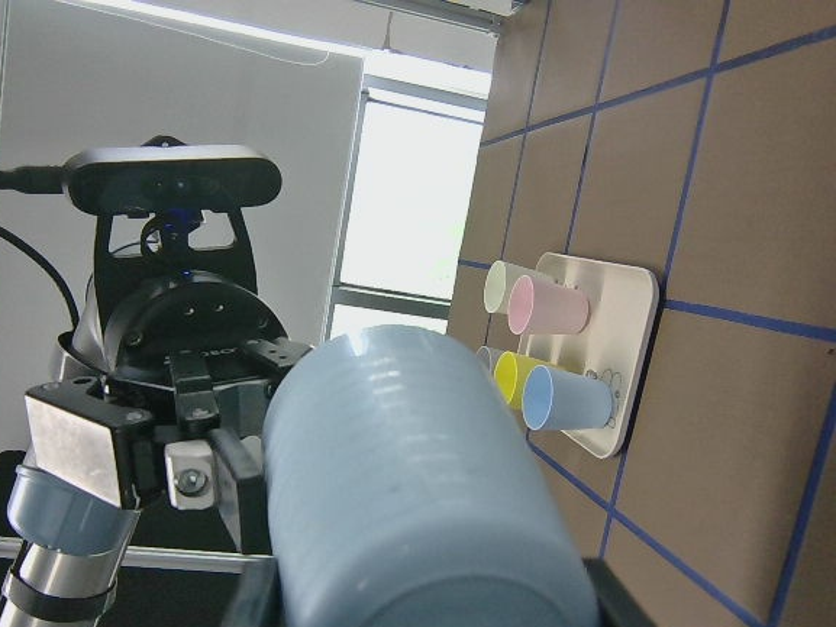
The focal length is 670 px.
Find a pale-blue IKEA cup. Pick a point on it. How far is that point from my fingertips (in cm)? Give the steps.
Where the fingertips would meet: at (425, 595), depth ≈ 16.0 cm
Pale-blue IKEA cup: at (561, 398), depth ≈ 74.9 cm
Forward = object depth - fingertip depth = 74.9 - 16.0 = 58.9 cm
Right of the fingertips ≈ 19.1 cm
Down from the fingertips ≈ 0.2 cm
Straight-line distance = √(forward² + right² + down²) = √(58.9² + 19.1² + 0.2²) = 61.9 cm
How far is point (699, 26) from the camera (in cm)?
70.9
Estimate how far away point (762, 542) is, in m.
0.54
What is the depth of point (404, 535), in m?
0.10
